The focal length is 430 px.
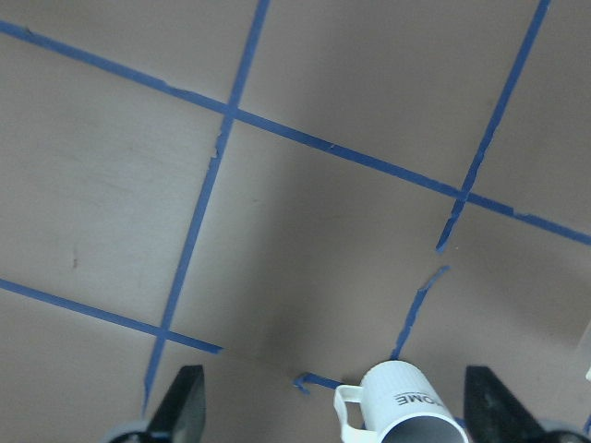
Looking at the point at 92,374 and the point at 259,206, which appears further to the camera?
the point at 92,374

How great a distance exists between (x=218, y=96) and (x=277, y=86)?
55mm

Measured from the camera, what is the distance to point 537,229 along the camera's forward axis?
0.44 metres

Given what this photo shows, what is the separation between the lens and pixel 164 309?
0.44m

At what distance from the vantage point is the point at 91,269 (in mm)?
427

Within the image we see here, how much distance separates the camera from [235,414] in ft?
1.57

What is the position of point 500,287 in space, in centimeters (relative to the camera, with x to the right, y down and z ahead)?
(21.0, 7.0, 45.8)

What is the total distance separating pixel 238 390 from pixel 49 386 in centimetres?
20.0

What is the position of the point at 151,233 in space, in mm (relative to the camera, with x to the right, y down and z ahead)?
(-148, 12, 423)

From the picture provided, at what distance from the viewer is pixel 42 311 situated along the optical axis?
435mm

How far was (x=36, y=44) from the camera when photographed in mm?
379

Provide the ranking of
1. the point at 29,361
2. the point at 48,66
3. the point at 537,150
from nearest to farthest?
1. the point at 48,66
2. the point at 537,150
3. the point at 29,361

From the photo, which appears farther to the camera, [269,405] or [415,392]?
[269,405]

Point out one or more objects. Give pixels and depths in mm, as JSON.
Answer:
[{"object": "cup", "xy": [407, 410], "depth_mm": 371}]

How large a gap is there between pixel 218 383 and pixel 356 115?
315mm

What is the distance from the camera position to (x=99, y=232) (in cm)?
41.9

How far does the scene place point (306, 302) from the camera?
0.45 metres

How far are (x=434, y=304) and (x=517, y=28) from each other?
0.911ft
